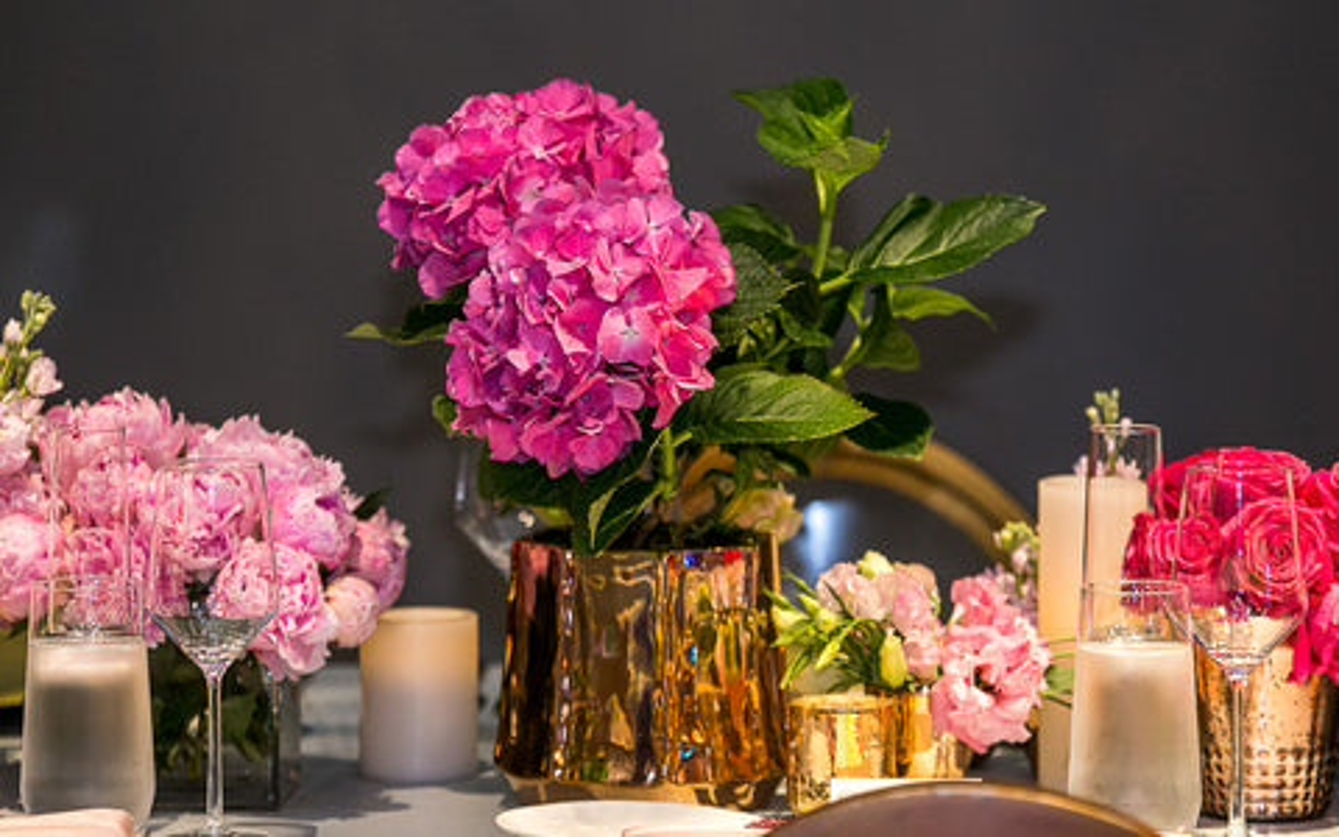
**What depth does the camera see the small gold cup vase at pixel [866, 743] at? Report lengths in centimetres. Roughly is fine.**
150 centimetres

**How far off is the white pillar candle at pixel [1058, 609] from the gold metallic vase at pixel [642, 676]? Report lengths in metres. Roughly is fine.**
0.26 metres

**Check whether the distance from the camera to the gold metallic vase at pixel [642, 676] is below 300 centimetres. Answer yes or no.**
Yes

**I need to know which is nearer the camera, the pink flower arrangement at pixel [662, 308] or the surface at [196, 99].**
The pink flower arrangement at pixel [662, 308]

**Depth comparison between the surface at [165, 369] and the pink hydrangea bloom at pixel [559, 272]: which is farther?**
The surface at [165, 369]

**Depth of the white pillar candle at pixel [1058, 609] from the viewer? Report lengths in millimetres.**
1595 millimetres

